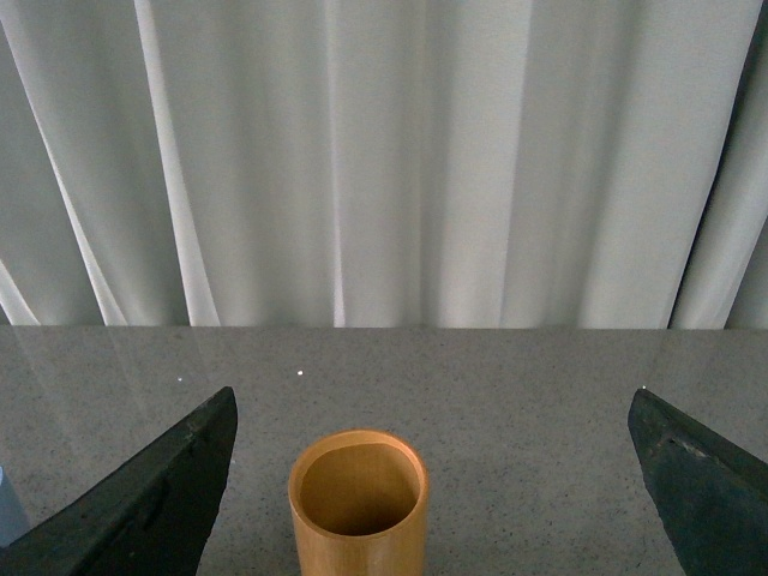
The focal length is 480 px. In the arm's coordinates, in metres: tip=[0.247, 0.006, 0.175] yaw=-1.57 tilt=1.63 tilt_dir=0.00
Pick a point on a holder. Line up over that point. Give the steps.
Holder: at (358, 504)
Going straight down, the gripper lands: below the picture
Error right in the picture ~ -0.032 m
Error up in the picture ~ 0.149 m
Picture right, in the arm's axes = (cos(yaw), sin(yaw)) = (cos(-1.57), sin(-1.57)) = (0.001, -1.000)
Picture up, in the arm's axes = (-sin(yaw), cos(yaw)) = (1.000, 0.001)
Move = error right * picture right + error up * picture up = -0.032 * (0.001, -1.000) + 0.149 * (1.000, 0.001) = (0.149, 0.032) m
Goal = tip + move = (0.247, 0.006) + (0.149, 0.032) = (0.396, 0.038) m
Length of the move = sqrt(0.149**2 + 0.032**2) = 0.152 m
Lined up to begin with (within 0.02 m)? 0.152 >= 0.02, so no
